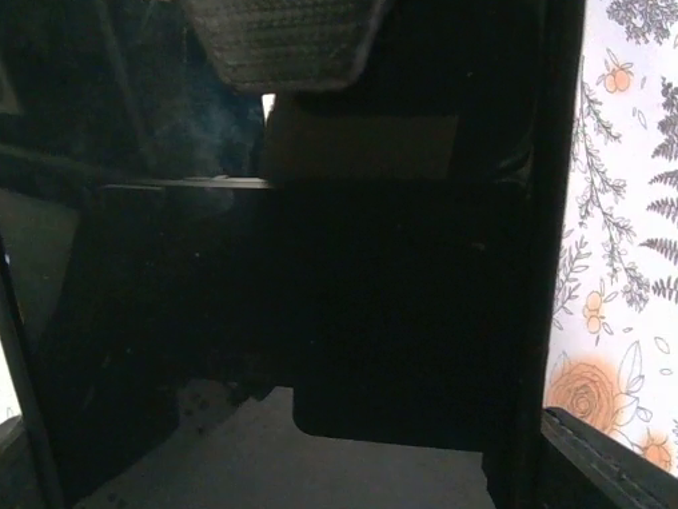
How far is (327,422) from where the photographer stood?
0.280ft

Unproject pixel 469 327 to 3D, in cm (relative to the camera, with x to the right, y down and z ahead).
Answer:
(1.8, 1.0, 8.1)

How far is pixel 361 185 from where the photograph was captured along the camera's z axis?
76 millimetres

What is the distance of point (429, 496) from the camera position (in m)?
0.088

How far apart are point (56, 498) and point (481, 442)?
0.211 ft

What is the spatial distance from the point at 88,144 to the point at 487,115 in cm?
5.0

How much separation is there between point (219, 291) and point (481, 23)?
48 millimetres

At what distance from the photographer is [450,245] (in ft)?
0.253

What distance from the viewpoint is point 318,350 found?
8.3 cm

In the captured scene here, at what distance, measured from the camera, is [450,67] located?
66mm

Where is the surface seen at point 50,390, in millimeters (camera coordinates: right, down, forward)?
(-42, 20, 79)

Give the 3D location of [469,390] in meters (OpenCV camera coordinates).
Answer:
(0.018, 0.019, 0.084)

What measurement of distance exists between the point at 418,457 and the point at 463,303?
2.5 centimetres

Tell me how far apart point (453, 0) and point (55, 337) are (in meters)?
0.067

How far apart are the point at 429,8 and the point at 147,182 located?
4.1 centimetres

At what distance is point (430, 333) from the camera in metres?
0.082

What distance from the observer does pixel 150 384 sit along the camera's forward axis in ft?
0.268

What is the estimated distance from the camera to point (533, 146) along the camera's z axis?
0.069 m
